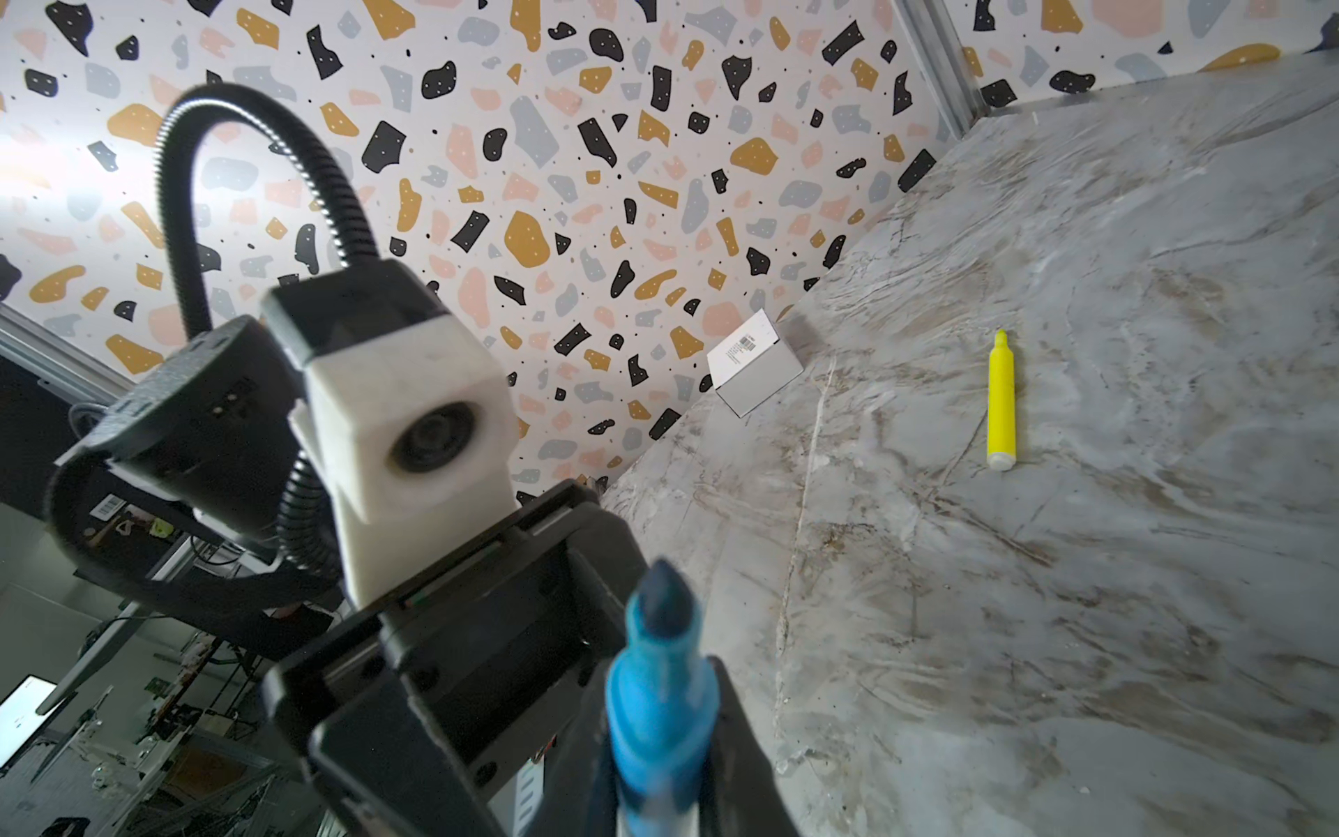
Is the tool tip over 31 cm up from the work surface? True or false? false
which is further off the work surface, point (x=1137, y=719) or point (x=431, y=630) point (x=431, y=630)
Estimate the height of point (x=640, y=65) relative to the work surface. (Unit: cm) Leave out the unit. 32.4
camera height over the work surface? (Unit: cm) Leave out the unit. 30.2
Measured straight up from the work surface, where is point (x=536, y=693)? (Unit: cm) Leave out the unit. 21.2
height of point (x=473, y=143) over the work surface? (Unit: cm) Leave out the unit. 40.5
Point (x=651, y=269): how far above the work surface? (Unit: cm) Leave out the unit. 15.2
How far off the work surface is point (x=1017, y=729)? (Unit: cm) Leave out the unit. 0.0
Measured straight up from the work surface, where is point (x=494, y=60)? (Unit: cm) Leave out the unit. 44.0
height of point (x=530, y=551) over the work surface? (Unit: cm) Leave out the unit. 24.4
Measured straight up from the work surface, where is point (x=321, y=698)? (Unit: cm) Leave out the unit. 26.8
